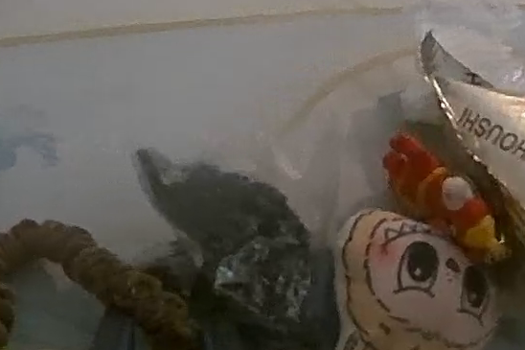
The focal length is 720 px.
To widen the gap between the doll-face plush and the brown hair scrunchie by nudging only the brown hair scrunchie, which side of the brown hair scrunchie do you touch, left or right, in the camera's view?
[1] left
[2] right
[2]
From the camera's view, which side of the brown hair scrunchie faces away from the doll-face plush, left or right, so a sideways reach there won't hit the doll-face plush?
[1] right
[2] left
[2]
